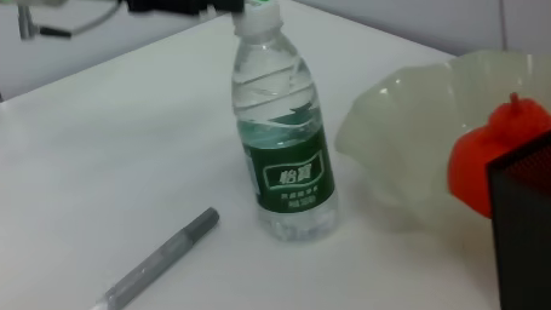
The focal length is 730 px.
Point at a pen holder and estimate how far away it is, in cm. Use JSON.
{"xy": [529, 212], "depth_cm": 35.5}
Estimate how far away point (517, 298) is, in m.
0.394
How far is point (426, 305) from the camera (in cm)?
44.6
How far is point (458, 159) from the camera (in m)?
0.501
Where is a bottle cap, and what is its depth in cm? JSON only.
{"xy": [260, 16], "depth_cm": 46.7}
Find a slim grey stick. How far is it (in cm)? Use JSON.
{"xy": [181, 244], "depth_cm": 54.1}
